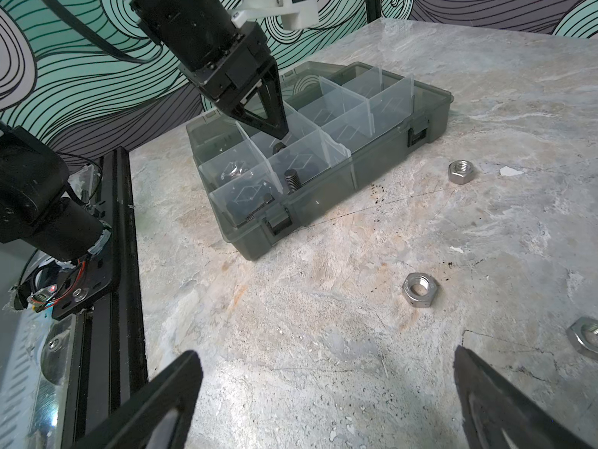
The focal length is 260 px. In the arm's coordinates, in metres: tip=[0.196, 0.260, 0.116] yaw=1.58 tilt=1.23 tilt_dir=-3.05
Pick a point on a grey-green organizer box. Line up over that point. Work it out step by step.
Grey-green organizer box: pixel (355, 128)
Where the gripper would land: (356, 413)
Error right in the picture ≈ 0.030 m
Error up in the picture ≈ 0.276 m
Picture right, in the arm's axes = (cos(yaw), sin(yaw)) = (cos(1.58), sin(1.58)) = (-0.009, 1.000)
Picture up, in the arm's axes = (-sin(yaw), cos(yaw)) = (-1.000, -0.009)
Move = error right × picture right + error up × picture up = 0.030 × (-0.009, 1.000) + 0.276 × (-1.000, -0.009) = (-0.276, 0.028) m
Target = tip + move = (0.196, 0.260) + (-0.276, 0.028) = (-0.080, 0.288) m
Distance to move = √((-0.276)² + 0.028²) = 0.277 m
Lined up before the move (within 0.02 m)? 0.277 ≥ 0.02, so no
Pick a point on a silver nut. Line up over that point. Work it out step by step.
Silver nut: pixel (592, 337)
Where the gripper would land: (356, 413)
Error right in the picture ≈ 0.159 m
Error up in the picture ≈ 0.032 m
Picture right, in the arm's axes = (cos(yaw), sin(yaw)) = (cos(1.58), sin(1.58)) = (-0.009, 1.000)
Picture up, in the arm's axes = (-sin(yaw), cos(yaw)) = (-1.000, -0.009)
Move = error right × picture right + error up × picture up = 0.159 × (-0.009, 1.000) + 0.032 × (-1.000, -0.009) = (-0.033, 0.159) m
Target = tip + move = (0.196, 0.260) + (-0.033, 0.159) = (0.163, 0.419) m
Distance to move = √((-0.033)² + 0.159²) = 0.162 m
Lined up before the move (within 0.02 m)? 0.162 ≥ 0.02, so no
